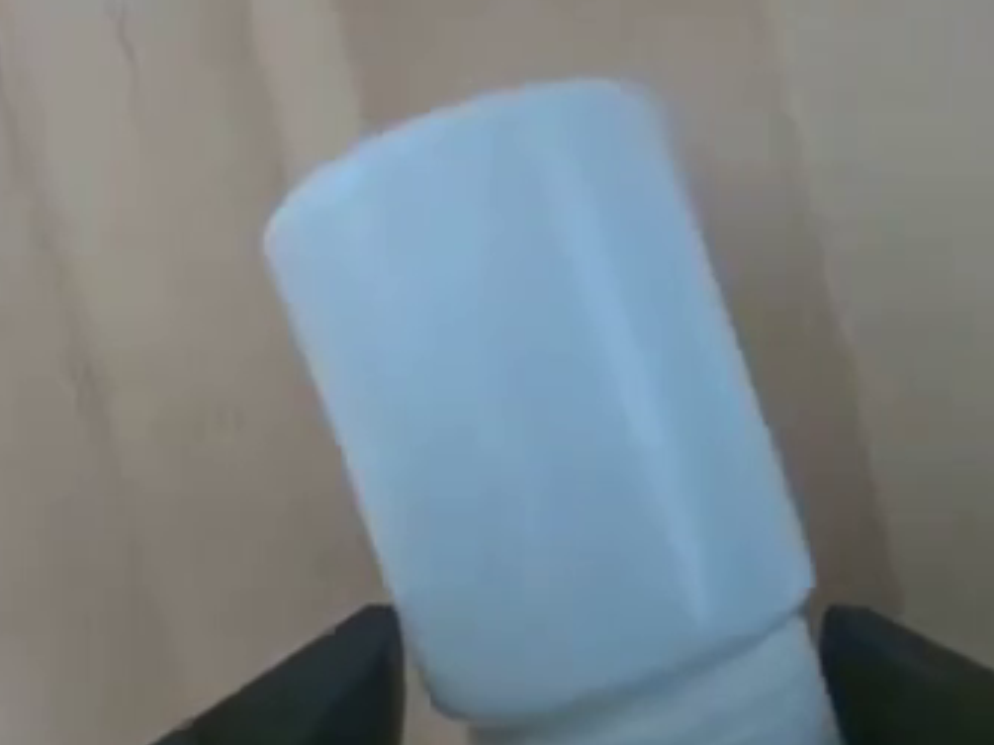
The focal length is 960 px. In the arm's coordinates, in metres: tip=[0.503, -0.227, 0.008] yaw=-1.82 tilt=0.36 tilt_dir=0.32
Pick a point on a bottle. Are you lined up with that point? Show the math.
Bottle: at (488, 256)
Where the gripper would land: (617, 667)
Offset right in the picture ≈ -0.010 m
Offset up in the picture ≈ 0.042 m
Picture right, in the arm's axes = (cos(yaw), sin(yaw)) = (cos(-1.82), sin(-1.82)) = (-0.247, -0.969)
Picture up, in the arm's axes = (-sin(yaw), cos(yaw)) = (0.969, -0.247)
Move = offset right × picture right + offset up × picture up = -0.010 × (-0.247, -0.969) + 0.042 × (0.969, -0.247) = (0.043, -0.001) m
Goal = tip + move = (0.503, -0.227) + (0.043, -0.001) = (0.546, -0.228) m
Length of the move = √(0.043² + (-0.001)²) = 0.043 m
Lined up (within 0.02 m)? 0.043 ≥ 0.02, so no
